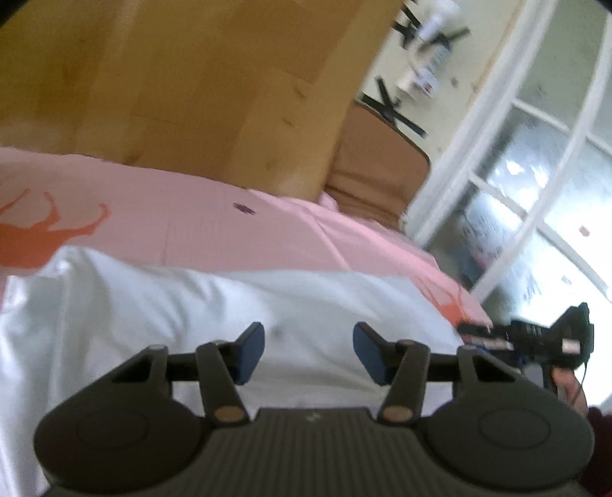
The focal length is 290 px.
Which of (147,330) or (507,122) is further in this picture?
(507,122)

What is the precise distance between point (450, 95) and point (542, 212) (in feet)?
1.256

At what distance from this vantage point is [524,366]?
0.223 metres

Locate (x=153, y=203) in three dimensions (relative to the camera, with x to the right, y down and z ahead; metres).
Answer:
(-0.189, -0.069, 0.297)

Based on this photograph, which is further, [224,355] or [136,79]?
[136,79]

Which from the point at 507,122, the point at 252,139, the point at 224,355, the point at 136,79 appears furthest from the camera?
the point at 507,122

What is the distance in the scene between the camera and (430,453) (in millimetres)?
46

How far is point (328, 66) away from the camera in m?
0.416

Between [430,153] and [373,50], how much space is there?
0.344 m

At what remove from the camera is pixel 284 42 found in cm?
35.7

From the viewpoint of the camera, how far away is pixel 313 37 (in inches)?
14.57

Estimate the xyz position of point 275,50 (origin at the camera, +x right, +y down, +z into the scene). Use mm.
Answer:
(-58, -337, 362)

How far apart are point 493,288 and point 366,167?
0.455m

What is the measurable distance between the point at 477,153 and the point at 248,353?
32.09 inches

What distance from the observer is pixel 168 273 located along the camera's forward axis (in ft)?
0.636

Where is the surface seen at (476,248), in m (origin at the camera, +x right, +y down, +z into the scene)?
(0.438, -0.035, 0.676)

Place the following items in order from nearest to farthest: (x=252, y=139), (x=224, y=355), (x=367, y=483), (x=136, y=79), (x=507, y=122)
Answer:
(x=367, y=483) → (x=224, y=355) → (x=136, y=79) → (x=252, y=139) → (x=507, y=122)

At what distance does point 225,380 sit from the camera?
0.237 ft

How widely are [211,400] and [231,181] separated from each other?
0.457 metres

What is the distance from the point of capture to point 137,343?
13.7 centimetres

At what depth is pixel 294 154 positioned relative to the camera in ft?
1.613

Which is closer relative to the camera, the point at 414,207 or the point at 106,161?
the point at 106,161

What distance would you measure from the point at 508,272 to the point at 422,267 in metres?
0.338
